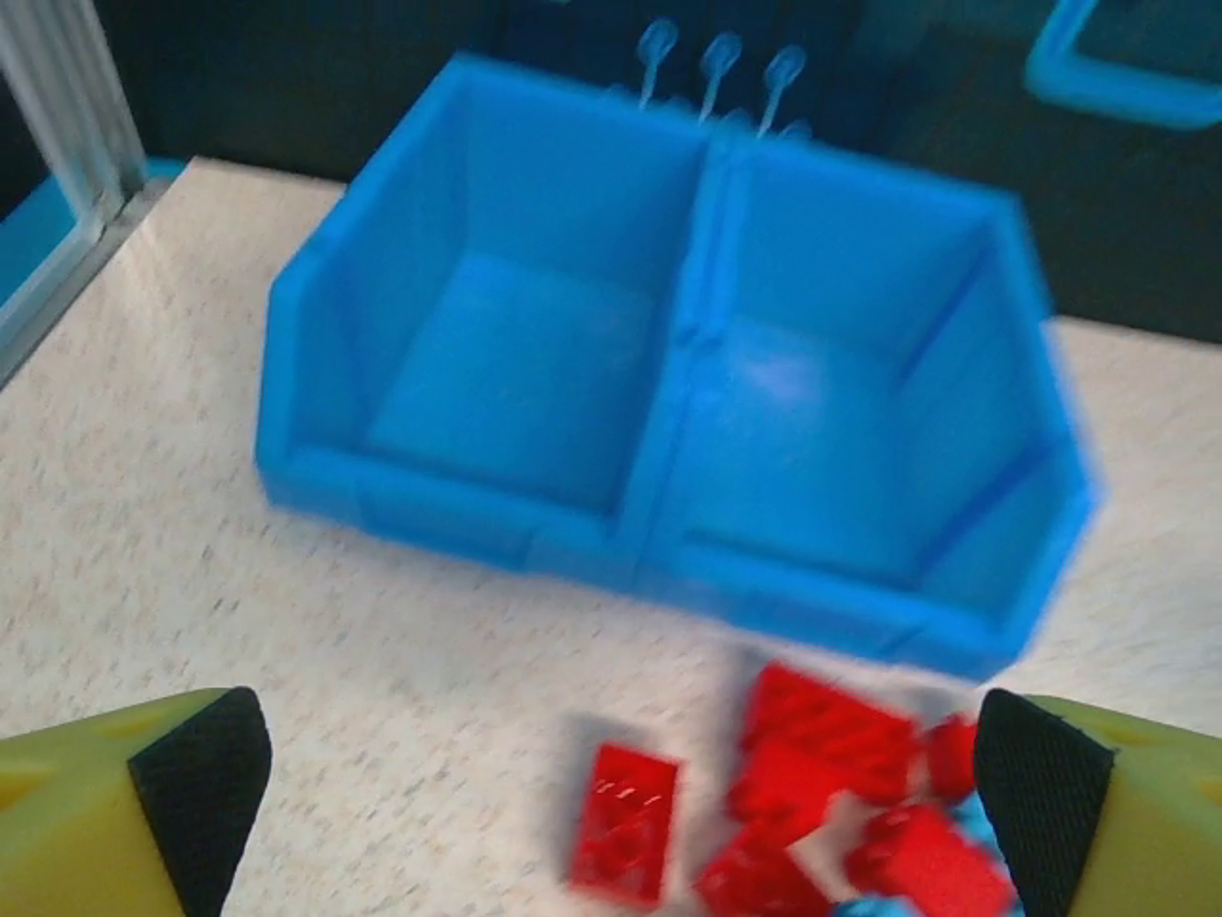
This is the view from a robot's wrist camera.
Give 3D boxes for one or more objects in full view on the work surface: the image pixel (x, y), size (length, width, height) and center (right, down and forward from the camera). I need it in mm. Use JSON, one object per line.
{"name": "blue plastic bin", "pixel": [800, 392], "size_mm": [303, 234, 112], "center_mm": [33, -49, 355]}

